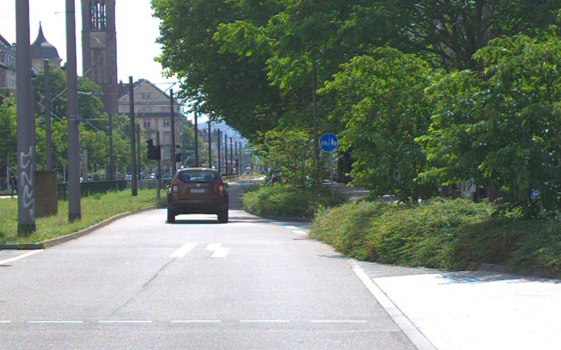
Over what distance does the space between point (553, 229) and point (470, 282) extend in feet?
6.61

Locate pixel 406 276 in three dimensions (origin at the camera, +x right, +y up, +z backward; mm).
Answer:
(1740, -1399, -22976)

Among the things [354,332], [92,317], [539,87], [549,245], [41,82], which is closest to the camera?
[354,332]

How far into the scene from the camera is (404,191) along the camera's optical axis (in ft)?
107

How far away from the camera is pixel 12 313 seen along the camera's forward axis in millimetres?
17088

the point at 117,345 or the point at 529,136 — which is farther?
the point at 529,136

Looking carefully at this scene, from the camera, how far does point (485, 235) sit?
2365 cm

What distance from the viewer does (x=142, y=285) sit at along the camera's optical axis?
21820mm

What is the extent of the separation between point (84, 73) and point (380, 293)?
84.3 ft

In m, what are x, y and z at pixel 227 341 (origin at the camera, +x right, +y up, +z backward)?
(-0.46, -1.41, -14.23)

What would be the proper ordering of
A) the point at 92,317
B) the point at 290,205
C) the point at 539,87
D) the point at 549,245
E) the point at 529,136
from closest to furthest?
the point at 92,317, the point at 549,245, the point at 529,136, the point at 539,87, the point at 290,205

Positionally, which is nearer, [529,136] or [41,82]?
[529,136]

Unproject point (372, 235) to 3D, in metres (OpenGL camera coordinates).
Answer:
(1.61, -1.06, -29.06)

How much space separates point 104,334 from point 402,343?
2724 mm

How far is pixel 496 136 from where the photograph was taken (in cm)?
2287

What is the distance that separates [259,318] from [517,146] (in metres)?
7.94

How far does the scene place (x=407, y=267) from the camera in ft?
80.8

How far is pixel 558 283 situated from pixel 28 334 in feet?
24.3

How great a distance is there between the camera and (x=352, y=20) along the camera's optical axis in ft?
170

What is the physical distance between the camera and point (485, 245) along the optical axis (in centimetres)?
2342

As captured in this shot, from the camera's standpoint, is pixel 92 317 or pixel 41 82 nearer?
pixel 92 317

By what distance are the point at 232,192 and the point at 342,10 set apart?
11.1 meters

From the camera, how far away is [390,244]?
2689 cm
